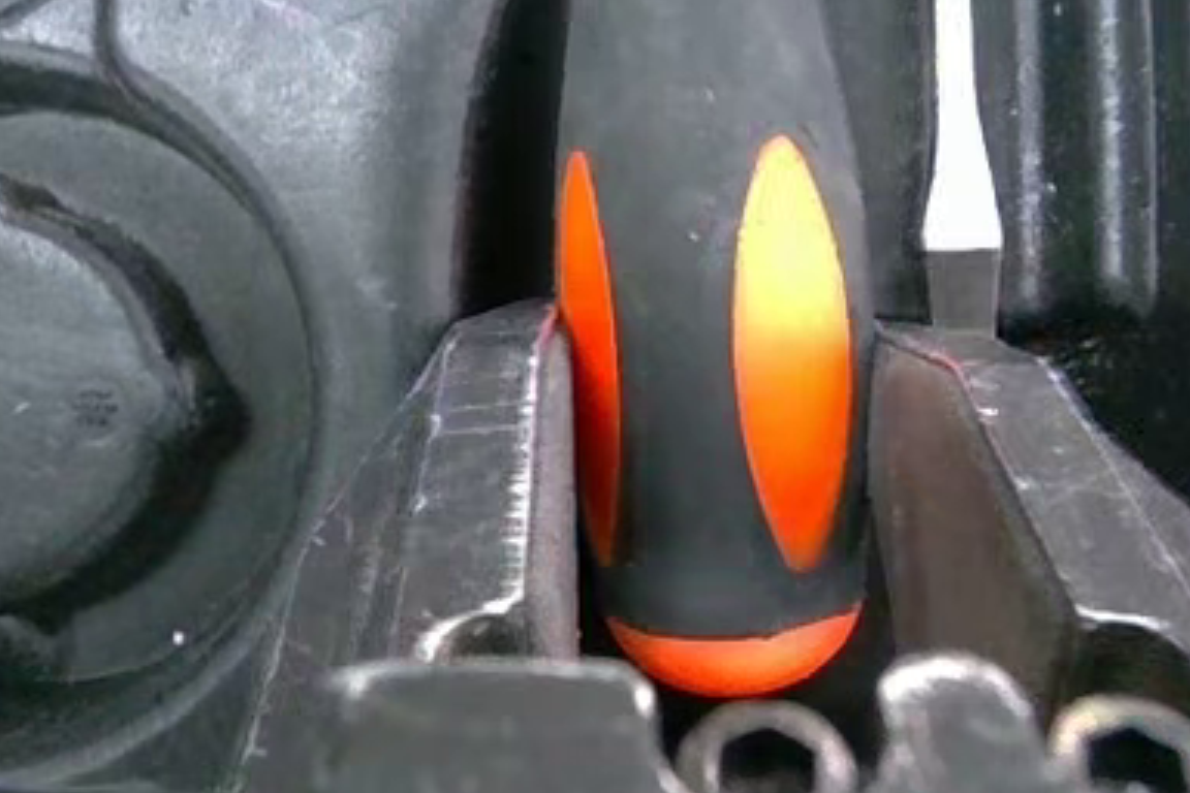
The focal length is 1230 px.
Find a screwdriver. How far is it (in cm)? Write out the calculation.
Location: (692, 199)
Opposite edges: (557, 141), (848, 125)
Size in pixels = √((848 - 557)² + (141 - 125)²) = 291 px
Actual size ≈ 2.3 cm
Depth = focal length × actual size / size in pixels = 1230 × 2.3 / 291 = 9.7 cm
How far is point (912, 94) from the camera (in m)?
0.114
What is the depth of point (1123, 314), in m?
0.108
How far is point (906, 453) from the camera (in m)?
0.090
